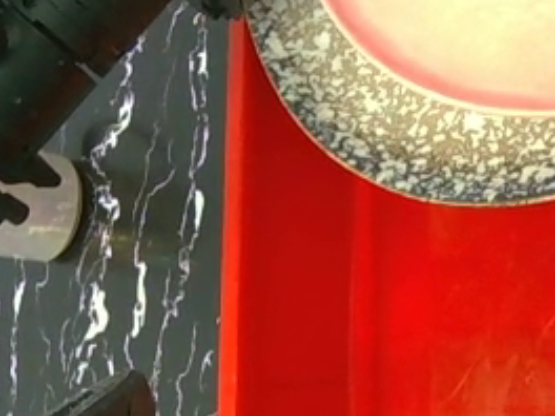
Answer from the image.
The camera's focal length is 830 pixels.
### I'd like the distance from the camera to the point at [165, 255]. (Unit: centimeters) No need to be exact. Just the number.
57

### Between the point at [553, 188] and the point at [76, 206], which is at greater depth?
point at [76, 206]

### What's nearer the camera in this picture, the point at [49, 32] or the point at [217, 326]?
point at [49, 32]

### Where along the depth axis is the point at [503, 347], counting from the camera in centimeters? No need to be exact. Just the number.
36

